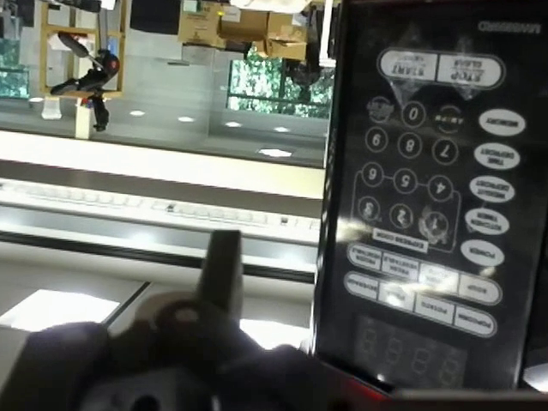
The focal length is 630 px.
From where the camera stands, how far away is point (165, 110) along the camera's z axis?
4.942 metres

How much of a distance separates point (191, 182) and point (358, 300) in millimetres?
4444

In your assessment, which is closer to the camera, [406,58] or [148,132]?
[406,58]

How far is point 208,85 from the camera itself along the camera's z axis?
4946mm

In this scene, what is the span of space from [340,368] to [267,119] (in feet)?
15.687

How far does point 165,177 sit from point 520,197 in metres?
4.552

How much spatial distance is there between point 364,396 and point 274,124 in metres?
4.977

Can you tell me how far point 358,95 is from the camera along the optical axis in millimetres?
262

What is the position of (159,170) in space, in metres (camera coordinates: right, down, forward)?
(-0.841, -0.263, 4.680)

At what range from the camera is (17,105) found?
4947mm

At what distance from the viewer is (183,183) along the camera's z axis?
15.295ft

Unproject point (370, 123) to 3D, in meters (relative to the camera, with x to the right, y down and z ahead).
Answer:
(0.040, -0.035, 0.261)

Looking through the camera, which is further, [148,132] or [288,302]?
[148,132]

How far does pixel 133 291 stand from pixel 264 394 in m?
3.899

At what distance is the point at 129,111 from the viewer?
494.8 cm

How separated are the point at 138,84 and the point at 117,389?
5014mm

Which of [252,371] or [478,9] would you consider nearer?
[252,371]

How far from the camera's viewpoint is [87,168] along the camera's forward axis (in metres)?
4.717

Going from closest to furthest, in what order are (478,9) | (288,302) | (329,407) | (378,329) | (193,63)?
(329,407), (478,9), (378,329), (288,302), (193,63)

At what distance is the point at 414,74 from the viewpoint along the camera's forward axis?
24.6 centimetres

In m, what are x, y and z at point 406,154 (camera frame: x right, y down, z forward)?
(0.054, -0.021, 0.253)

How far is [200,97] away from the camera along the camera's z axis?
495.0 centimetres

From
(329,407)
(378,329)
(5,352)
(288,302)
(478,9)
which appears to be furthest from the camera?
(288,302)
